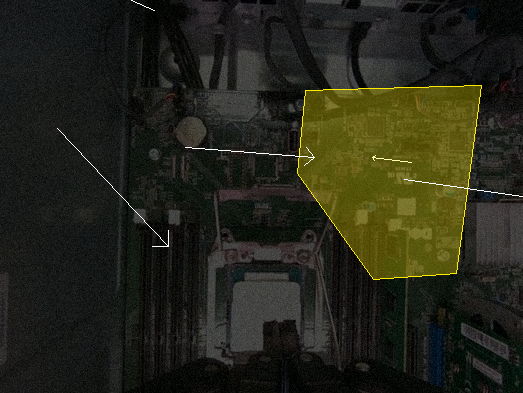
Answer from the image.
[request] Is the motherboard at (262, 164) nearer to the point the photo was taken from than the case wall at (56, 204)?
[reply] no
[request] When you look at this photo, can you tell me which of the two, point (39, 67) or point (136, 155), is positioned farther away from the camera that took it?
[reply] That's point (136, 155).
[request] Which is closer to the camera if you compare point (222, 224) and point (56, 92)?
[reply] Point (56, 92).
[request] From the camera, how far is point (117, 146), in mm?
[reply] Roughly 198 millimeters.
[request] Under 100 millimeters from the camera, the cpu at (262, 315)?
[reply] no
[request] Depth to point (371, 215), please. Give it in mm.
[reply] Approximately 202 millimeters.
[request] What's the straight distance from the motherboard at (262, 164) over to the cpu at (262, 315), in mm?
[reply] Straight line: 97 millimeters.
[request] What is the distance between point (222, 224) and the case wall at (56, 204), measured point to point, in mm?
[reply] About 99 millimeters apart.
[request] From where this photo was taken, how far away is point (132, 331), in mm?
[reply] Close to 206 millimeters.
